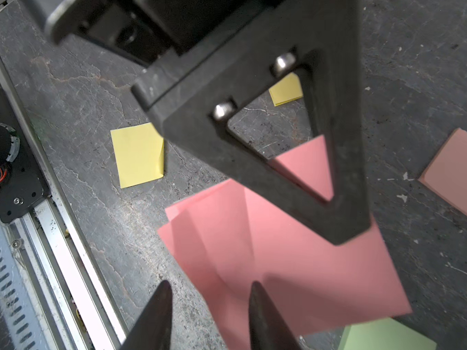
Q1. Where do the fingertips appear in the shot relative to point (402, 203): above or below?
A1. Below.

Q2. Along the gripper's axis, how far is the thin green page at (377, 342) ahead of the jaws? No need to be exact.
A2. About 7 cm.

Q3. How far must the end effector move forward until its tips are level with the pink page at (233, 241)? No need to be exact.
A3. About 1 cm.

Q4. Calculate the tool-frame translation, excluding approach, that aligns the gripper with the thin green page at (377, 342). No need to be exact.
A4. 17 cm right, 18 cm down.

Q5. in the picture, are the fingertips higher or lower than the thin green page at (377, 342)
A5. Higher.

